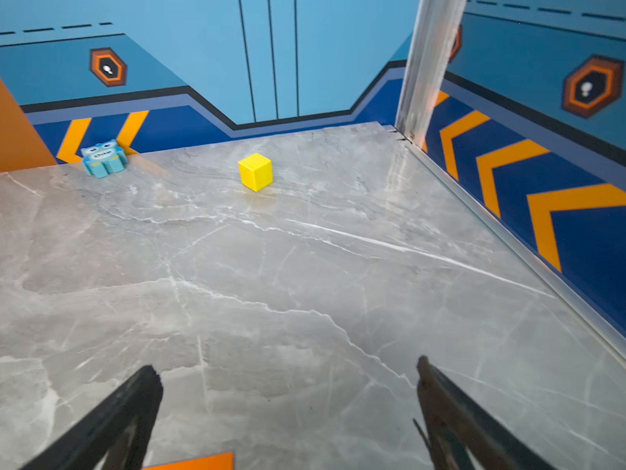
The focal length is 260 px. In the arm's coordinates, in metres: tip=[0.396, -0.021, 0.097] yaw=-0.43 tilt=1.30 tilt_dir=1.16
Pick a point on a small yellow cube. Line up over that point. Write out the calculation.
Small yellow cube: pixel (254, 167)
Where the gripper would land: (297, 442)
Error right in the image ≈ -0.045 m
Error up in the image ≈ 0.240 m
Image right, in the arm's axes = (cos(yaw), sin(yaw)) = (cos(-0.43), sin(-0.43)) = (0.909, -0.417)
Image up, in the arm's axes = (-sin(yaw), cos(yaw)) = (0.417, 0.909)
Move = error right × image right + error up × image up = -0.045 × (0.909, -0.417) + 0.240 × (0.417, 0.909) = (0.059, 0.237) m
New position = tip + move = (0.396, -0.021) + (0.059, 0.237) = (0.455, 0.216) m
Distance to move = √(0.059² + 0.237²) = 0.244 m
Already lined up (within 0.02 m)? 0.244 ≥ 0.02, so no
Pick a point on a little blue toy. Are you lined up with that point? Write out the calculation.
Little blue toy: pixel (103, 159)
Where the gripper would land: (297, 442)
Error right in the image ≈ -0.267 m
Error up in the image ≈ 0.297 m
Image right, in the arm's axes = (cos(yaw), sin(yaw)) = (cos(-0.43), sin(-0.43)) = (0.909, -0.417)
Image up, in the arm's axes = (-sin(yaw), cos(yaw)) = (0.417, 0.909)
Move = error right × image right + error up × image up = -0.267 × (0.909, -0.417) + 0.297 × (0.417, 0.909) = (-0.119, 0.381) m
New position = tip + move = (0.396, -0.021) + (-0.119, 0.381) = (0.277, 0.360) m
Distance to move = √((-0.119)² + 0.381²) = 0.399 m
Lined up (within 0.02 m)? 0.399 ≥ 0.02, so no
